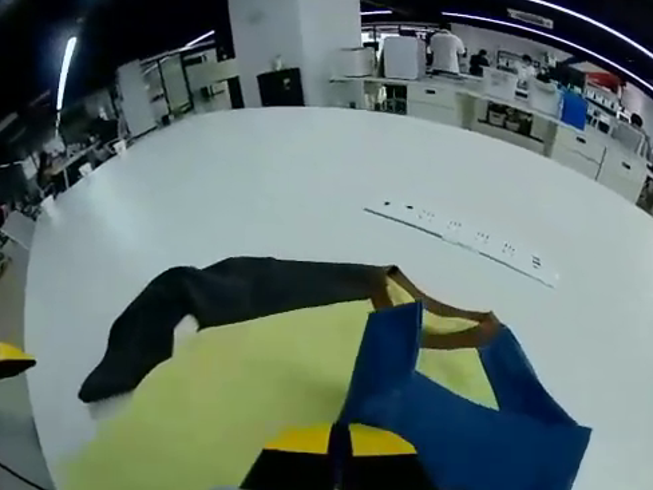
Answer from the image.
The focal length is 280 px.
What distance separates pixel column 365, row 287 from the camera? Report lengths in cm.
Around 29.0 cm.
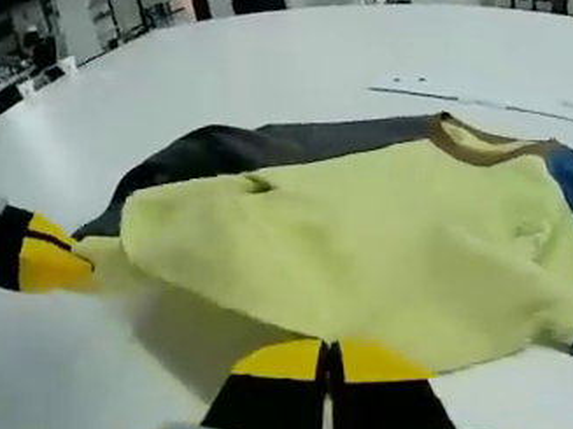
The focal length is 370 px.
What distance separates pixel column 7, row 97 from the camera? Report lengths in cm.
Around 347.3 cm.
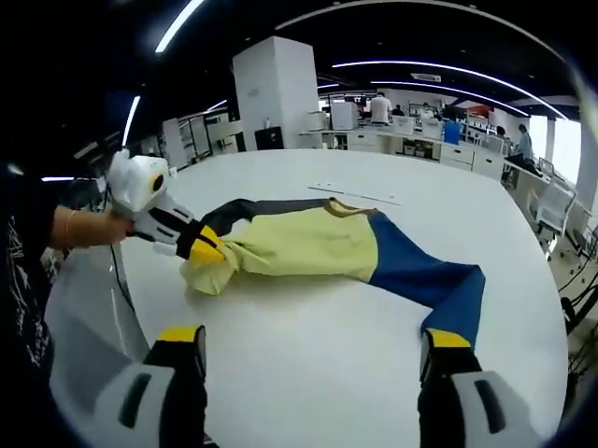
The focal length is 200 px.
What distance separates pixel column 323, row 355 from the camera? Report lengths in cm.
Around 19.2 cm.
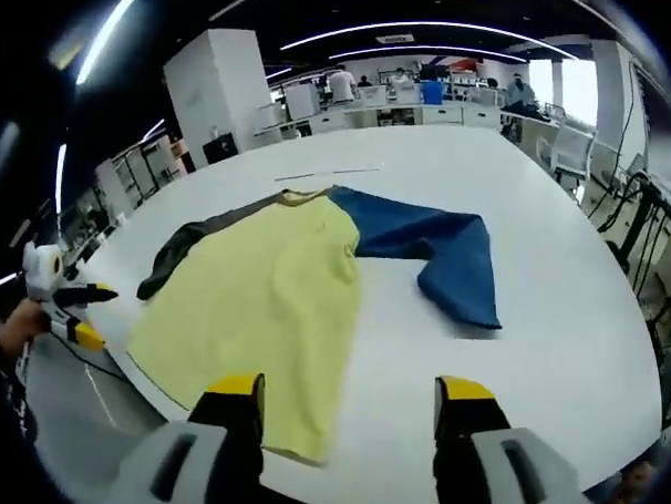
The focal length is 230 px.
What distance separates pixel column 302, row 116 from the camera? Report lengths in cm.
Around 222.5 cm.
